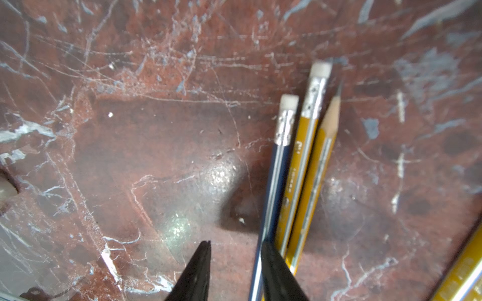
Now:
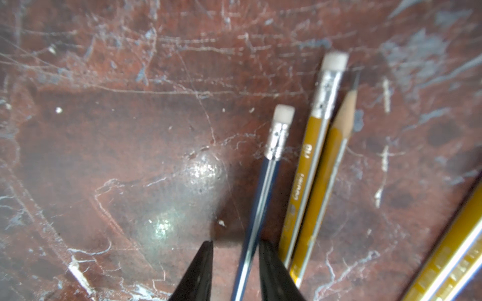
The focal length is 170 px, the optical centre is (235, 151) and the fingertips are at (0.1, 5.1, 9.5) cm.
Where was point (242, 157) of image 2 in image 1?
[264, 160]
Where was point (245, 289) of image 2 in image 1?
[260, 287]
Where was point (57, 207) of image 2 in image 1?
[98, 197]
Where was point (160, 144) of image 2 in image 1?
[192, 145]
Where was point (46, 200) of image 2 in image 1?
[90, 191]
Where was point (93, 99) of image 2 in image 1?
[139, 106]
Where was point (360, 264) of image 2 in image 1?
[377, 270]
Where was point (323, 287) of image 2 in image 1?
[339, 292]
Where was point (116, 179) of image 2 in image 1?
[151, 175]
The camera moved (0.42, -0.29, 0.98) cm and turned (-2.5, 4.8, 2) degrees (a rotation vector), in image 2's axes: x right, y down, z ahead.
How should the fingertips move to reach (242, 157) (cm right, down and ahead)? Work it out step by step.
Match in image 1: (264, 160)
Lens distortion: small
With the camera's turn undone = (264, 160) rotated by (2.5, -4.8, -2) degrees = (250, 152)
Disparity in x = 250 − 242 = 8 px, too small to triangulate
Estimated depth ≈ 7.8 cm
Right of the camera = (x − centre x) × depth ÷ focal length = (242 − 235) × 7.8 ÷ 170 = 0.3 cm
Down from the camera = (y − centre y) × depth ÷ focal length = (157 − 151) × 7.8 ÷ 170 = 0.3 cm
From the fingertips = (right, down, depth) − fingertips = (0.3, 0.3, 7.8) − (0.1, 5.1, 9.5) = (0.2, -4.8, -1.7) cm
Between the fingers? no
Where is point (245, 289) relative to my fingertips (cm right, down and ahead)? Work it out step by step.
Match in image 1: (260, 287)
Lens distortion: small
With the camera's turn undone = (260, 287) rotated by (2.5, -4.8, -2) degrees = (249, 273)
Disparity in y = 273 − 289 = -16 px
Pixels from centre = 273 − 151 = 122 px
Depth = (focal length × move down − pixels from centre × move ahead) ÷ disparity = (170 × (-0.29) − 122 × 0.98) ÷ (-16) = (-49.3 − 119.56) ÷ (-16) = -168.86 ÷ (-16) = 10.6 cm
Right of the camera ≈ 0.6 cm
Down from the camera ≈ 8.0 cm
From the fingertips = (right, down, depth) − fingertips = (0.6, 8.0, 10.6) − (0.1, 5.1, 9.5) = (0.5, 2.9, 1.1) cm
Between the fingers? no
